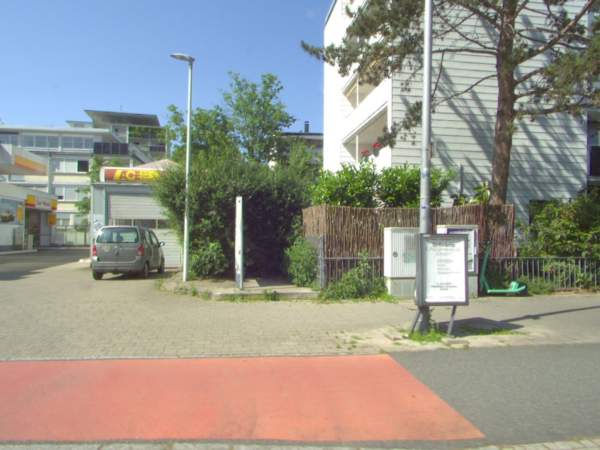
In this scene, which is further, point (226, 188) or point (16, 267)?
point (16, 267)

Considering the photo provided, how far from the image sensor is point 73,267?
1547 centimetres

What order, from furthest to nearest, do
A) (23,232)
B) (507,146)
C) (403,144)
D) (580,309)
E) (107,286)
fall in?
(23,232), (403,144), (507,146), (107,286), (580,309)

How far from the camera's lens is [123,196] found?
1624cm

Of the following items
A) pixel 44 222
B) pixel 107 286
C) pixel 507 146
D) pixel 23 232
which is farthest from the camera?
pixel 44 222

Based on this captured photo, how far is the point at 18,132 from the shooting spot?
41882 mm

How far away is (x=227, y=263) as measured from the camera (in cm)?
995

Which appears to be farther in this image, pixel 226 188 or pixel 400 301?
pixel 226 188

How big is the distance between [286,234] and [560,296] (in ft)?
20.8

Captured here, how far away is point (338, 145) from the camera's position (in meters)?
22.1

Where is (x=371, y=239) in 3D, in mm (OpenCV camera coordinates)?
(1492, 304, 8425)

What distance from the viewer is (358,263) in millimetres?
8393

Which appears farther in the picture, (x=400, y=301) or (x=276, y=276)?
(x=276, y=276)

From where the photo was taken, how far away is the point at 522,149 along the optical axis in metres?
15.4

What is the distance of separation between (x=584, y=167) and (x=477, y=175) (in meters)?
4.43

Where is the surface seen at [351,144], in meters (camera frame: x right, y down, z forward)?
(2.77, -4.19, 21.74)

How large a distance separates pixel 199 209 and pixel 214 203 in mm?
405

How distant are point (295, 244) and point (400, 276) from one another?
9.78 ft

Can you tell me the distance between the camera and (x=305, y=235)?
10.0 meters

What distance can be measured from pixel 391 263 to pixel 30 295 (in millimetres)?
7489

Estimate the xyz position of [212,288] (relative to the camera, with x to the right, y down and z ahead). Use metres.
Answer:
(-1.88, 1.31, 8.43)

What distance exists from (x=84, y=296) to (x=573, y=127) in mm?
17613

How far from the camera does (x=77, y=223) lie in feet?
125
